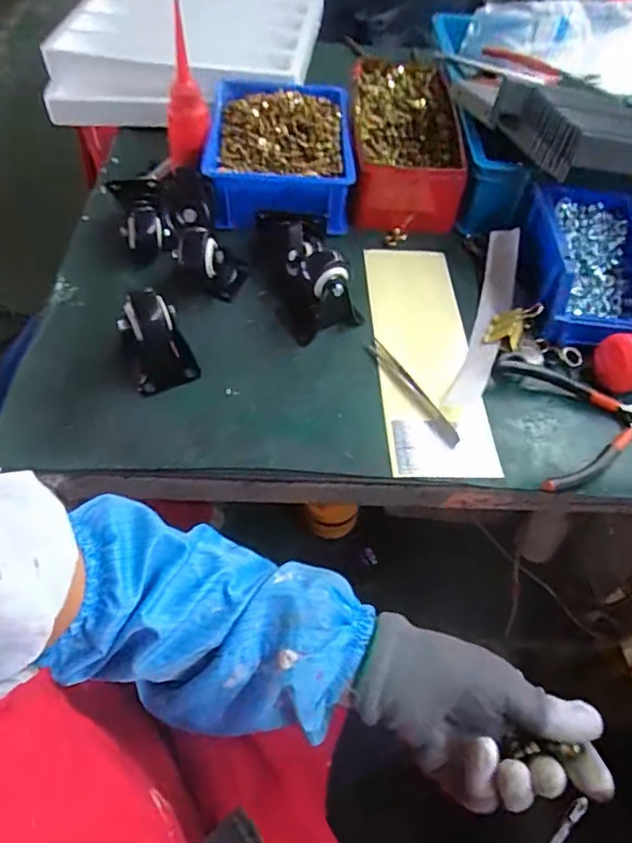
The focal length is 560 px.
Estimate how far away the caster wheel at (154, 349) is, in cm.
44.5
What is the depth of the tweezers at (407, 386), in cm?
47.4
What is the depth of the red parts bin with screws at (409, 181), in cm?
63.9
